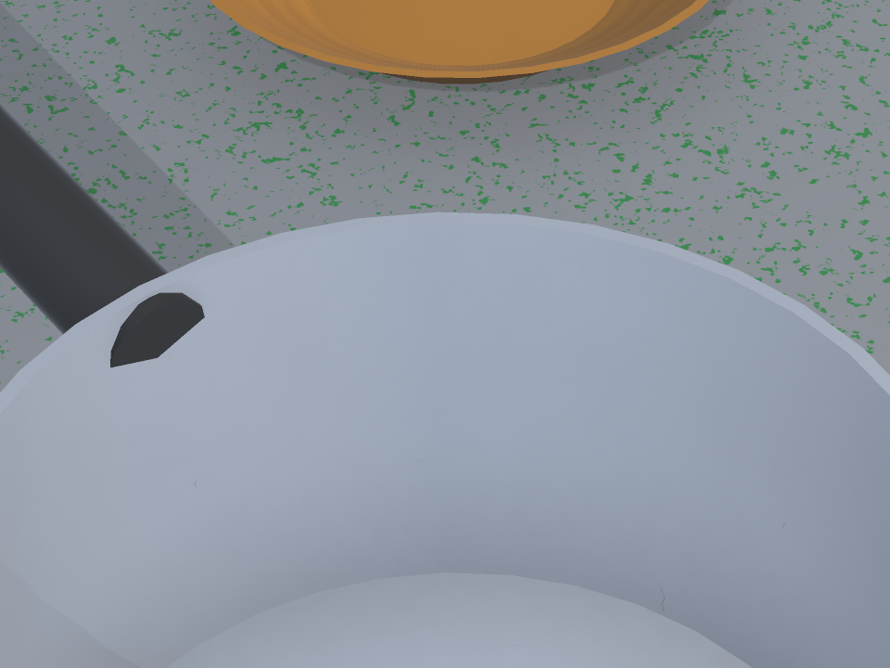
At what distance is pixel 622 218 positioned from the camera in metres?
0.601

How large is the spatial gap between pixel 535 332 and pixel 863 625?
8.3 cm

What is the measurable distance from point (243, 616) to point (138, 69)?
216 mm

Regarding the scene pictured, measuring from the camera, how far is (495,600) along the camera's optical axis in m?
0.495

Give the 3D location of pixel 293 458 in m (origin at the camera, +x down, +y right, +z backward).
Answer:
(0.025, -0.030, -0.473)

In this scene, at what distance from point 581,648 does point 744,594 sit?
0.120 ft

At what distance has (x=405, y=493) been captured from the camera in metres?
0.486

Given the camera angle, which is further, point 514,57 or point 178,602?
point 514,57

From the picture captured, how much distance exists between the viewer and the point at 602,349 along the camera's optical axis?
1.497ft

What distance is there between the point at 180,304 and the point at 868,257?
218 mm

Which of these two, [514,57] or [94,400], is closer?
[94,400]

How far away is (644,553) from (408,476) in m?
0.051

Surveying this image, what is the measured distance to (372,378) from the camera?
466 millimetres

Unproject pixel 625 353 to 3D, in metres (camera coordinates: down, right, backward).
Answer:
(0.004, 0.035, -0.455)

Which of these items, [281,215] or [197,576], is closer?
[197,576]

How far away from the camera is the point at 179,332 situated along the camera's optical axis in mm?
439

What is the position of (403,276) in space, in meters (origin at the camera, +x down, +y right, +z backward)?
(-0.011, -0.008, -0.452)

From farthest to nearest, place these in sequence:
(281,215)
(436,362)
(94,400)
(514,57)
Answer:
(514,57)
(281,215)
(436,362)
(94,400)

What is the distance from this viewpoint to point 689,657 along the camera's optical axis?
18.97 inches

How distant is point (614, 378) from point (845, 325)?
4.95 inches

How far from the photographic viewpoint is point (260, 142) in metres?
0.629

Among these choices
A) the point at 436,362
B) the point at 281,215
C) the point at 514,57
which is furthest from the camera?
the point at 514,57

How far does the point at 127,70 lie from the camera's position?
65.6 cm
